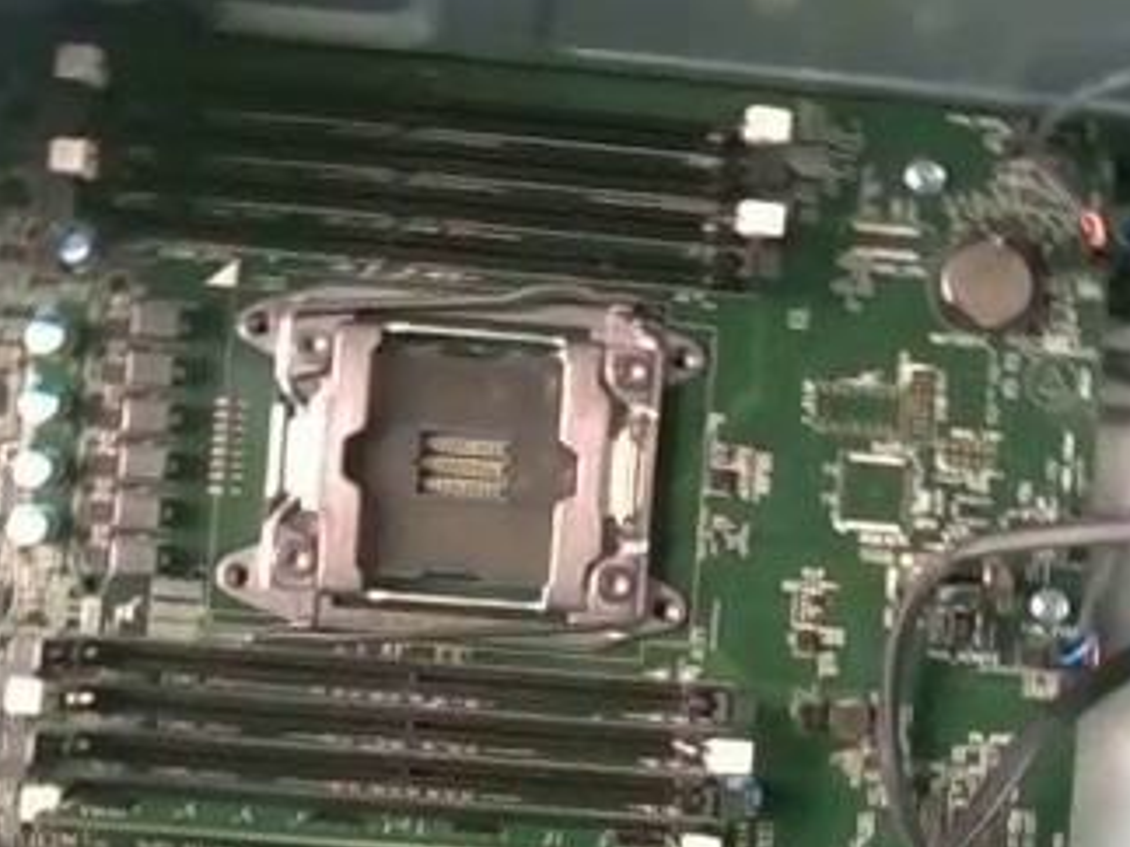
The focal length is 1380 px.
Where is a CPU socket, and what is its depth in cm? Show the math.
Position in the image: (463, 442)
Endpoints: (269, 453), (653, 472)
Apparent size = sqrt((653 - 269)**2 + (472 - 453)**2) = 384 px
Physical size ~ 8.5 cm
Depth = focal length * physical size / apparent size = 1380 * 8.5 / 384 = 30.5 cm
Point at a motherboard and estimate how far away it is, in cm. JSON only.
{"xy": [376, 481], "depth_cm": 30.7}
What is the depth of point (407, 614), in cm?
30.8
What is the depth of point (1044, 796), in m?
0.312
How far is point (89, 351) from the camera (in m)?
0.308
